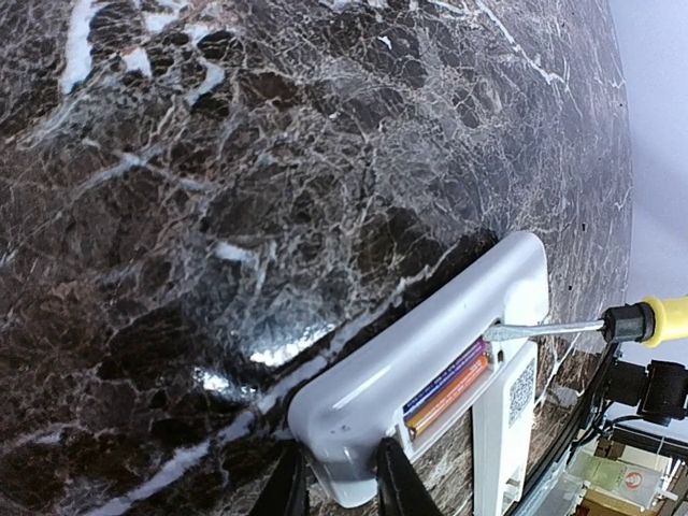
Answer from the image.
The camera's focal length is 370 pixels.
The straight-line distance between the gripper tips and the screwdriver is 11.6 cm.
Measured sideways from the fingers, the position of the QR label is 8.6 cm right.
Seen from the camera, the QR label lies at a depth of 15.3 cm.
